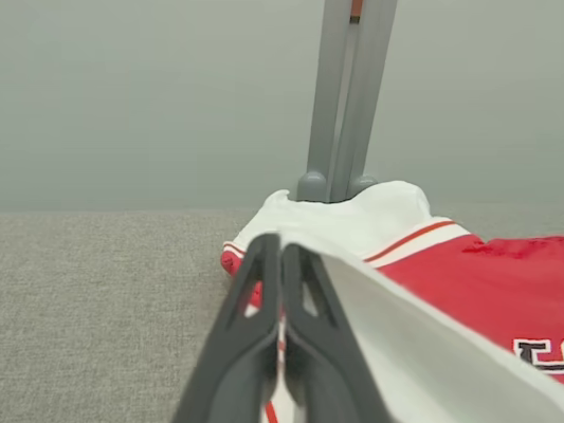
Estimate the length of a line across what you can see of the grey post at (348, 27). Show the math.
Actual span ≈ 8.0 cm
Edge pixels: (322, 24), (390, 33)
Span in pixels = sqrt((390 - 322)^2 + (33 - 24)^2) = 69 px
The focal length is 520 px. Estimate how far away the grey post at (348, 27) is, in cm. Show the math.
Depth = focal length * actual span / span in pixels = 520 * 8.0 / 69 = 60.3 cm
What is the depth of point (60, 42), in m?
0.563
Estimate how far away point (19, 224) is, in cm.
34.3
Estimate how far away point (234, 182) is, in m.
0.686
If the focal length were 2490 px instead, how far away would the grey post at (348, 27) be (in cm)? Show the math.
Depth = focal length * actual span / span in pixels = 2490 * 8.0 / 69 = 288.7 cm
